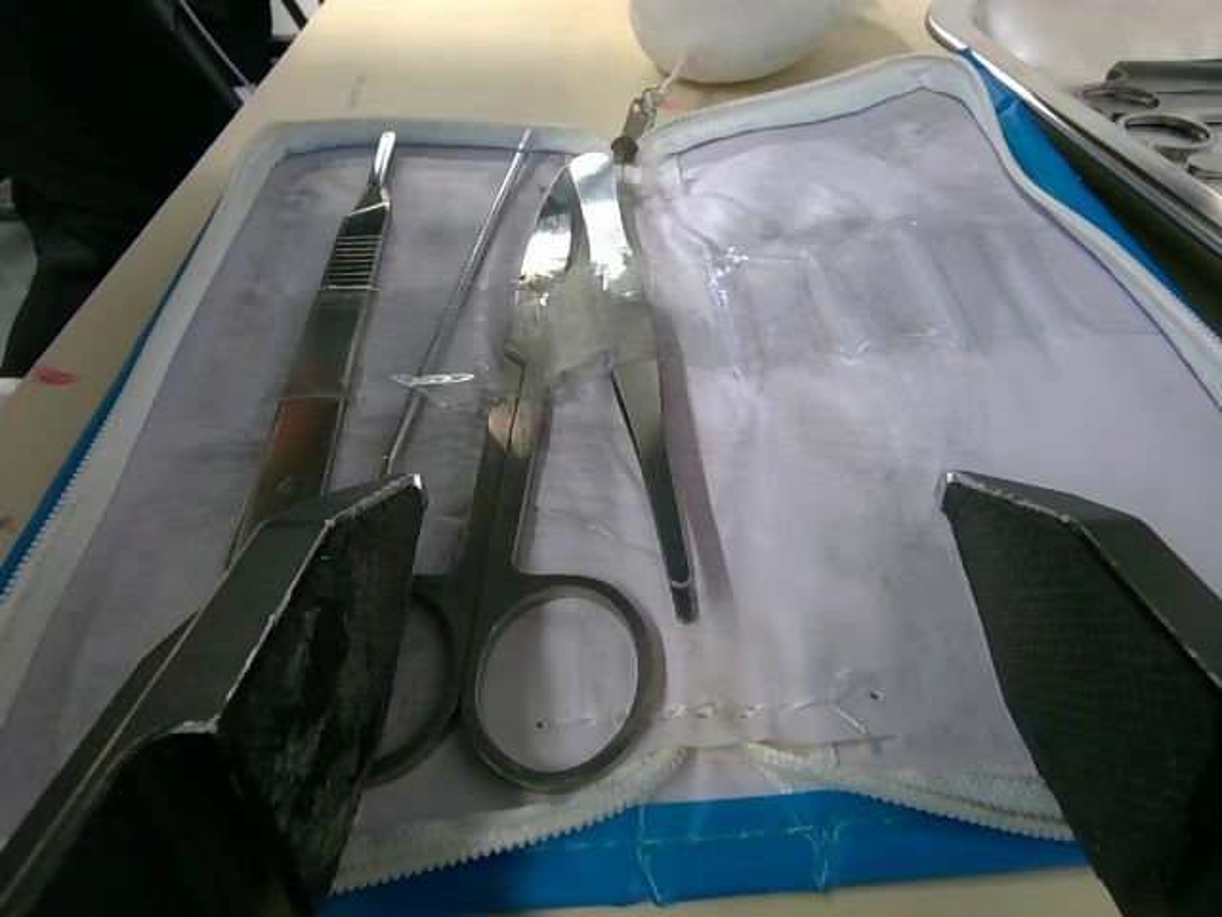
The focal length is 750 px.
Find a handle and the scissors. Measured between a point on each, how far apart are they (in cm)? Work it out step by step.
Handle: pixel (537, 591), depth ~ 9.6 cm
Scissors: pixel (485, 593), depth ~ 9.6 cm
Difference in the image plane ~ 0.7 cm
Depth difference = 9.6 - 9.6 = 0.0 cm
Total distance = sqrt(difference in the image plane**2 + depth difference**2) = sqrt(0.7**2 + 0.0**2) = 0.7 cm
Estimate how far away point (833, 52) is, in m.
0.216
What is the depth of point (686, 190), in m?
0.154
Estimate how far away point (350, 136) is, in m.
0.180
